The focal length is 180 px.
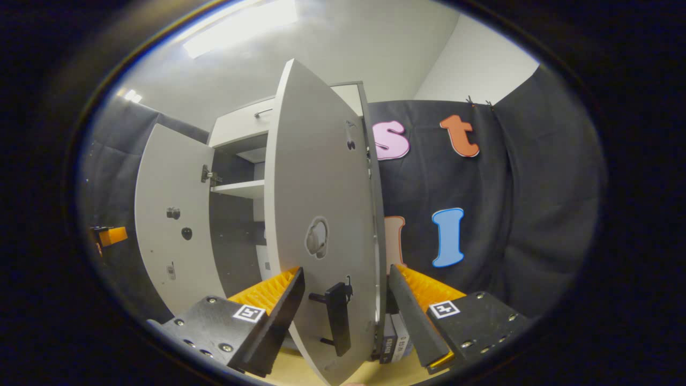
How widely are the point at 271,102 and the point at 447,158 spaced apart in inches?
29.92

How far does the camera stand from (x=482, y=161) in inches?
24.62

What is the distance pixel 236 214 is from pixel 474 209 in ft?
3.323

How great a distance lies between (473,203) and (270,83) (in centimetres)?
230.8

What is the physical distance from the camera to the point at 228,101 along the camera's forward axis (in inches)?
61.40

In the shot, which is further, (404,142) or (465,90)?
(465,90)

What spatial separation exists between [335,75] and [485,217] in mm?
2160

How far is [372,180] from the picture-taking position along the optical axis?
1.131 ft

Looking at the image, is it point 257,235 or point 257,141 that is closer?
point 257,141

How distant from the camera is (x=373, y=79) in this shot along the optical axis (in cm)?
169.6

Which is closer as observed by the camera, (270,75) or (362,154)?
(362,154)

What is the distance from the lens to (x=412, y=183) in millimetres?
723

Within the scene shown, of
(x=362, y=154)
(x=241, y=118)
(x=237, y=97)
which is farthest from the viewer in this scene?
(x=237, y=97)

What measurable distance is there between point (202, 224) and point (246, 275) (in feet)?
1.014

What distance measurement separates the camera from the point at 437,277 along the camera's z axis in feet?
2.160

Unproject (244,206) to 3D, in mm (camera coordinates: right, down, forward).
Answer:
(-397, 41, 606)

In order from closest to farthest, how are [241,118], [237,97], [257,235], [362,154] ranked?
[362,154]
[241,118]
[257,235]
[237,97]

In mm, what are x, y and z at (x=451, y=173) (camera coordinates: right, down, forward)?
(499, -124, 674)

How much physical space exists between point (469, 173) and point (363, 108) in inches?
24.55

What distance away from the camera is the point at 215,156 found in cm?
42.9

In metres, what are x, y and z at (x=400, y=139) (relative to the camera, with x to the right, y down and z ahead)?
(0.275, -0.320, 0.759)

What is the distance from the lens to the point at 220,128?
1.358 ft

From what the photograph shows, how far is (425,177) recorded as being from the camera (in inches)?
27.89
